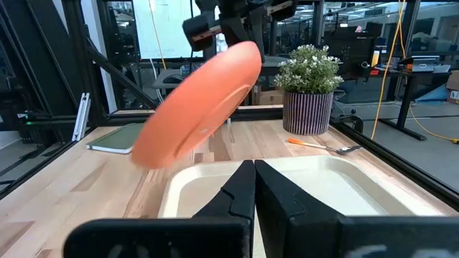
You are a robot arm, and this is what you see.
<question>Is the tray seen at x=315, y=175 leftward or rightward of the gripper?</question>
<answer>right</answer>
<question>Homework: in the wrist camera image, how far above or below the gripper axis is the tray seen at x=315, y=175 in cm?</question>
<answer>down 19.7</answer>
<question>How much reach is still needed along the approach axis to get level with the tray seen at x=315, y=175 in cm? Just the number.</question>
<answer>31.1</answer>
